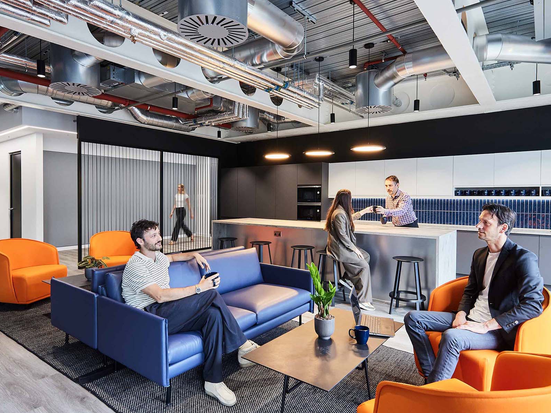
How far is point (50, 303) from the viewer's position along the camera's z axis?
4933 mm

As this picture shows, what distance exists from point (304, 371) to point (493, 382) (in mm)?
967

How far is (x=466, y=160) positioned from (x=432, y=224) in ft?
4.56

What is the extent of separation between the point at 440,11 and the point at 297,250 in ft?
13.0

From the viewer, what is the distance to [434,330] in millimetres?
2761

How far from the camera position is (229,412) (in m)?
2.56

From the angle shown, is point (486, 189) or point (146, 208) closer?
point (486, 189)

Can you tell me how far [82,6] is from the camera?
281cm

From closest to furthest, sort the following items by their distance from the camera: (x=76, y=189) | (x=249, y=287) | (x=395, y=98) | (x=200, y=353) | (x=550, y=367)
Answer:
(x=550, y=367)
(x=200, y=353)
(x=249, y=287)
(x=395, y=98)
(x=76, y=189)

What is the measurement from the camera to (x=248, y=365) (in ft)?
10.6

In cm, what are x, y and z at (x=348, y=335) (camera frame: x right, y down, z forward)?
(53, 95, 274)

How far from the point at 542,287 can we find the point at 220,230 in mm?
5578

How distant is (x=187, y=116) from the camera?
7.72 metres

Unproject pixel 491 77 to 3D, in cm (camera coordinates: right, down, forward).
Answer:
(333, -199, 576)

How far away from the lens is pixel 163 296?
9.23 ft

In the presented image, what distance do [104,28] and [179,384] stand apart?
3.08m

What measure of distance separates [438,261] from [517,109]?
3.44 m

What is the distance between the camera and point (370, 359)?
3.38 metres

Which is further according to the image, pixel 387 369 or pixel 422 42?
pixel 422 42

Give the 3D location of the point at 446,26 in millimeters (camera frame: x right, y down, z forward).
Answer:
(1524, -1603, 3321)

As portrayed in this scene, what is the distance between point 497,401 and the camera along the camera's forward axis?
129 cm

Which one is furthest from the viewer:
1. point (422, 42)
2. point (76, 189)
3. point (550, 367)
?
point (76, 189)

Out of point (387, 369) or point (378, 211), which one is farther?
point (378, 211)
